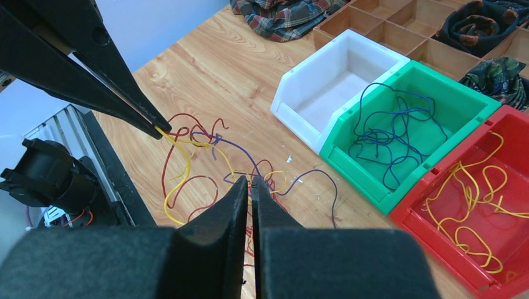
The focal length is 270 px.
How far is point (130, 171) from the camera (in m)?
0.504
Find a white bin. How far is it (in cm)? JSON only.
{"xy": [322, 86], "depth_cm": 48.2}
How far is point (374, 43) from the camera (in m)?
0.409
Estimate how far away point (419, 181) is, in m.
0.289
